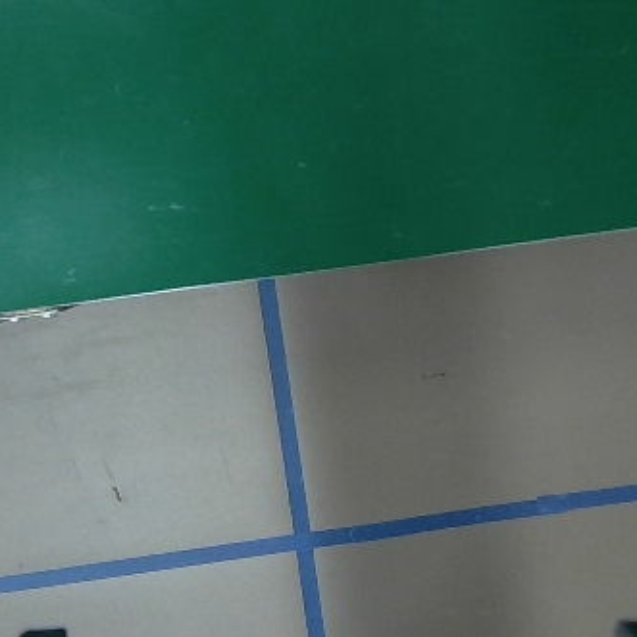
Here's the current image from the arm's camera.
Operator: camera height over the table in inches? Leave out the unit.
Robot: 16.8
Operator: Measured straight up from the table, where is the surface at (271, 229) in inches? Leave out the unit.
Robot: 0.0
